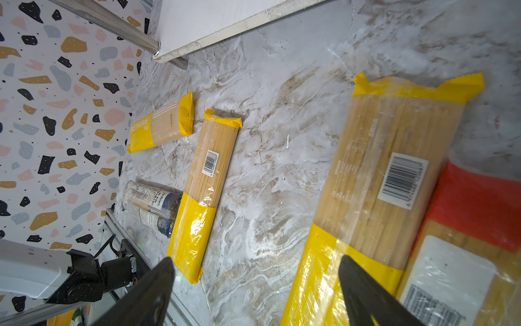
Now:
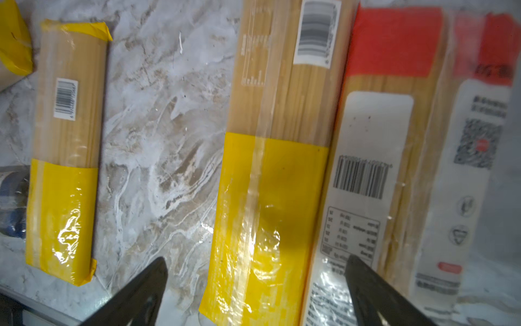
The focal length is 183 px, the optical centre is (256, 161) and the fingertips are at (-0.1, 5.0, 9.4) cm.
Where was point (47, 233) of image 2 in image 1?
[183, 241]
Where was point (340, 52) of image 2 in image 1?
[423, 197]
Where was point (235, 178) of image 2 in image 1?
[315, 261]
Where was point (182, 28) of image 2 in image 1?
[290, 132]
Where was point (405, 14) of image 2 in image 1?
[494, 186]
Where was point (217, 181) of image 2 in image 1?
[299, 252]
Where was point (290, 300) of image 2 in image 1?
out of view
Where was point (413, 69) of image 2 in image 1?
[499, 240]
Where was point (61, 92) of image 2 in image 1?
[208, 158]
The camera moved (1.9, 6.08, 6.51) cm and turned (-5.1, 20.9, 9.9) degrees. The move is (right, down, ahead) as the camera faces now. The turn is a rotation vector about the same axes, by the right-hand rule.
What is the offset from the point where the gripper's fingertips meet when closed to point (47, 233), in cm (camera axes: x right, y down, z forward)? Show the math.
In image 1: (183, 241)
Lens distortion: small
Without the rotation = (183, 241) rotated by (5.1, -20.9, -9.9) degrees = (112, 258)
Disparity in x = 112 - 47 = 65 px
Pixels from centre = 112 - 256 = -144 px
Depth = (focal length * move right - pixels from centre * move ahead) / disparity = (183 * 1.9 - (-144) * 6.51) / 65 = (347.7 - (-937.44)) / 65 = 1285.14 / 65 = 19.8 cm
Right of the camera: about -22.6 cm
Down from the camera: about 7.3 cm
Offset = (right, down, depth) - fingertips = (-22.6, 7.3, 19.8) - (-0.1, 5.0, 9.4) = (-22.5, 2.3, 10.4) cm
Would the fingertips close on that exact spot? no
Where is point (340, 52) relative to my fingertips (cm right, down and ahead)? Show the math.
In image 1: (423, 197)
Lens distortion: small
Without the rotation = (423, 197) rotated by (5.1, -20.9, -9.9) degrees = (329, 157)
Disparity in y = 157 - 52 = 105 px
Pixels from centre = 157 - 161 = -4 px
Depth = (focal length * move down - pixels from centre * move ahead) / disparity = (183 * 6.08 - (-4) * 6.51) / 105 = (1112.64 - (-26.04)) / 105 = 1138.68 / 105 = 10.8 cm
Right of the camera: about 5.0 cm
Down from the camera: about -6.0 cm
Offset = (right, down, depth) - fingertips = (5.0, -6.0, 10.8) - (-0.1, 5.0, 9.4) = (5.1, -11.0, 1.4) cm
Would the fingertips close on that exact spot? no
